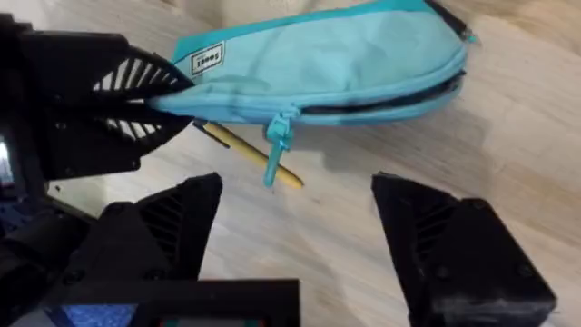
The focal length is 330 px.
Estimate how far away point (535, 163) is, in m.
0.28
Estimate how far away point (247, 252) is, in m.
0.40
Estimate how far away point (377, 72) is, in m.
0.19
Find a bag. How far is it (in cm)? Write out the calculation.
Location: (359, 64)
Opposite edges: (169, 112), (466, 57)
Size in the image = sqrt((466 - 169)**2 + (112 - 57)**2) = 302 px
True size ~ 19.3 cm
Distance from the camera = focal length * true size / size in the image = 330 * 19.3 / 302 = 21.1 cm
